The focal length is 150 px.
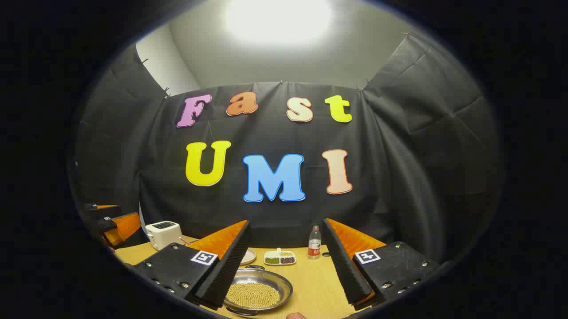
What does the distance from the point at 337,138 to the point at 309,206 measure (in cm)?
50.7

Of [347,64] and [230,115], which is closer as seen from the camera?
[230,115]

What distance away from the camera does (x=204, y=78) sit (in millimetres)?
1932

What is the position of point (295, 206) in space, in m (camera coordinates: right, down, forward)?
(0.060, 0.279, 0.771)

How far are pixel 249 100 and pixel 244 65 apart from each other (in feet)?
5.261

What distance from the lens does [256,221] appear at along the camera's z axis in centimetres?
74.7

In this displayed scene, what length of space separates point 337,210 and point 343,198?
0.090m

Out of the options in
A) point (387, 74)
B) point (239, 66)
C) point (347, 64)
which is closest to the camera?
point (387, 74)

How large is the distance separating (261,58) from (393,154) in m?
2.253

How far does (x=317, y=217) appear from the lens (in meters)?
0.755

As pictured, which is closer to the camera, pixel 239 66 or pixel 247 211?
pixel 247 211

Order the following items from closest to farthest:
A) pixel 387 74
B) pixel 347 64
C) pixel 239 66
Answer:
1. pixel 387 74
2. pixel 347 64
3. pixel 239 66

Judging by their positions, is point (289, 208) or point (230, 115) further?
point (230, 115)

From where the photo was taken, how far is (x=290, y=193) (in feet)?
2.578

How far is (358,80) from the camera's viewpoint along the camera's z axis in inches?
74.07

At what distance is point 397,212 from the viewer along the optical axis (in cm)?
60.6

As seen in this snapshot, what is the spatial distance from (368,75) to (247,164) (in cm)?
251.6

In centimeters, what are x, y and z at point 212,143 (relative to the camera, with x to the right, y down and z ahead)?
(-46.9, -14.4, 83.6)

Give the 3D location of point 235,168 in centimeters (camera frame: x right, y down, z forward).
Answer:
(-29.3, 3.9, 81.5)

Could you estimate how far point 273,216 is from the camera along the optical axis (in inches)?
29.75

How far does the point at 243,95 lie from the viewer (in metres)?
0.946

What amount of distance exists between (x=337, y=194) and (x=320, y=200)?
0.112 metres

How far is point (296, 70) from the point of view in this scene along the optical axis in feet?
6.231
